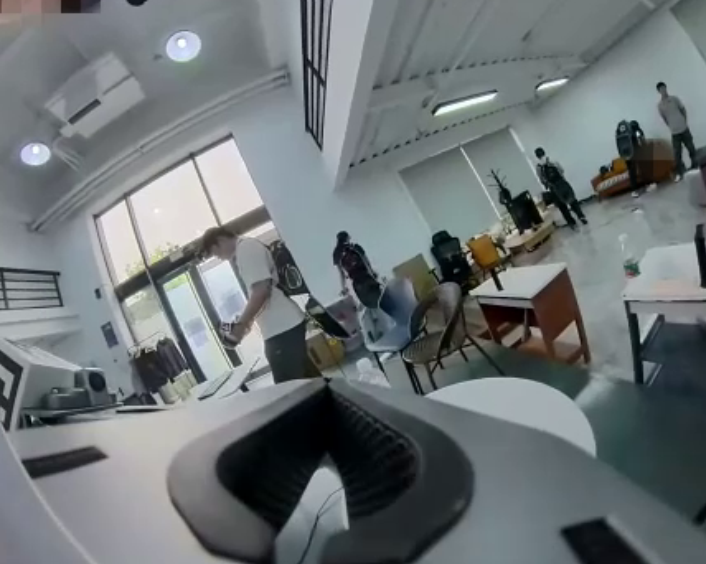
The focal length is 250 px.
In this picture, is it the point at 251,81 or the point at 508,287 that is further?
the point at 251,81

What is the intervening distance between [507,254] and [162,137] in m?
6.280

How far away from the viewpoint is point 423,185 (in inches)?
180.10

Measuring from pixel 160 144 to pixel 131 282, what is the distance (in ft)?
9.214

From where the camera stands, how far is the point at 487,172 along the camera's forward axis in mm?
4680

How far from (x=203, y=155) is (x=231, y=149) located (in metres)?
0.606

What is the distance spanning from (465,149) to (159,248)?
21.465 feet

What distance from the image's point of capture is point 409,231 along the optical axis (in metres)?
4.438

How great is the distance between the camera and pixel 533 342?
179.7 centimetres

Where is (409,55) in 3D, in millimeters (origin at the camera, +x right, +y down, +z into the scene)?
(617, -2227, 1897)

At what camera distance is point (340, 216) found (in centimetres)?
424.9

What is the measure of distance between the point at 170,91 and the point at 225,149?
60.02 inches

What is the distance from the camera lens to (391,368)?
2.583 m

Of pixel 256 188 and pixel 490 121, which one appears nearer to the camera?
pixel 256 188

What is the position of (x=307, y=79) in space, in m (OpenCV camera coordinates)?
(-0.592, -2.820, 2.811)

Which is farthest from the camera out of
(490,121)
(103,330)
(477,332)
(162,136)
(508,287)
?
(490,121)

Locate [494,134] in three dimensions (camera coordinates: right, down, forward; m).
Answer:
(3.207, -3.199, 4.652)

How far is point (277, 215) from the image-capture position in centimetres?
410.6

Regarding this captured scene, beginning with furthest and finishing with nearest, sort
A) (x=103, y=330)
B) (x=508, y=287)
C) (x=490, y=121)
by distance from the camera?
(x=490, y=121)
(x=103, y=330)
(x=508, y=287)

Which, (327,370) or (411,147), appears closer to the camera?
(327,370)

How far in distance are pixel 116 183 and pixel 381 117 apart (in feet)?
16.056

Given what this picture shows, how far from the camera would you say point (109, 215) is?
12.447 feet

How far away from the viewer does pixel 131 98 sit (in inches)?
100.17
